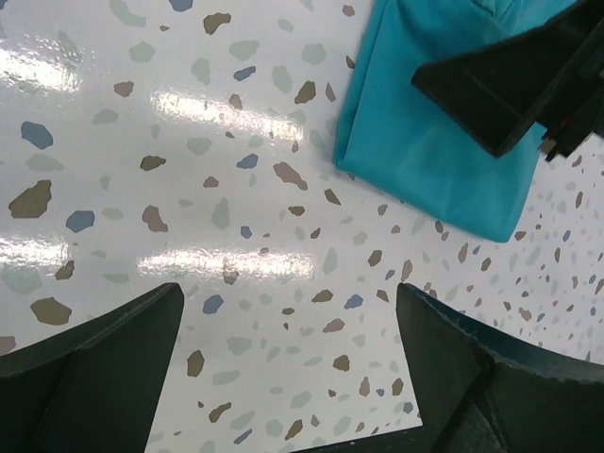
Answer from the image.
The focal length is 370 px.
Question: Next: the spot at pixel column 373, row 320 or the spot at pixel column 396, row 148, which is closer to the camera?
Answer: Closer: the spot at pixel column 396, row 148

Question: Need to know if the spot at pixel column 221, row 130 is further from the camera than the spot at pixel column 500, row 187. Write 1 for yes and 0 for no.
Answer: 0

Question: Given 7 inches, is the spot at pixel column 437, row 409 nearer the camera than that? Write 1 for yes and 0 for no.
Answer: 1

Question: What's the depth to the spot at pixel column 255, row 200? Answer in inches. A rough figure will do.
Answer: It's 10 inches away.

